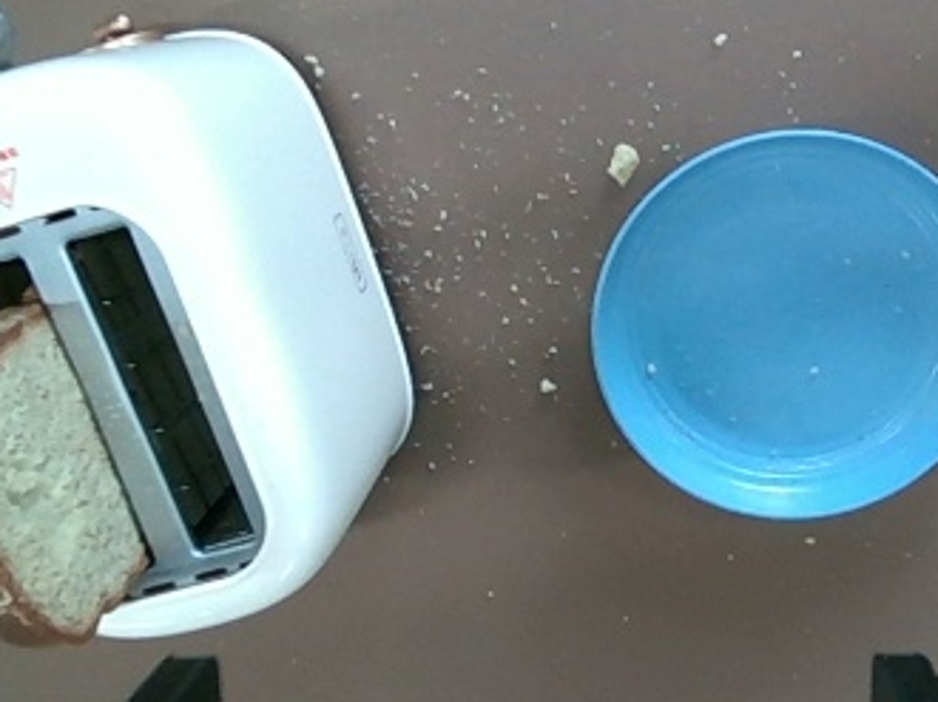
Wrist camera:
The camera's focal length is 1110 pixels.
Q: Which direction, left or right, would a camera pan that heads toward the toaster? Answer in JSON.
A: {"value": "left"}
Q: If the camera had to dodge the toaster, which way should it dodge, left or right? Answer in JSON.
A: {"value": "right"}
